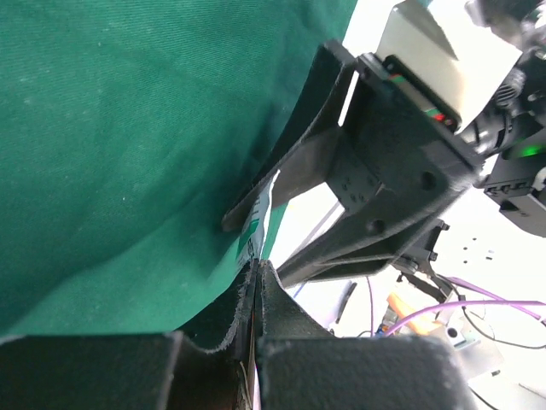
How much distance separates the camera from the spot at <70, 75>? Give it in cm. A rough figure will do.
10 cm.
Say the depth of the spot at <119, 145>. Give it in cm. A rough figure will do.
12 cm.
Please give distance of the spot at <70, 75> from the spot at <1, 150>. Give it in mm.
29 mm.
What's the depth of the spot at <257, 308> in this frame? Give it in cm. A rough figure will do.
9 cm.
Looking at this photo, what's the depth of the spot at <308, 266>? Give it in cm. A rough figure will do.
18 cm.
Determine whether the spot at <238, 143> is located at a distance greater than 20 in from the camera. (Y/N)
N.
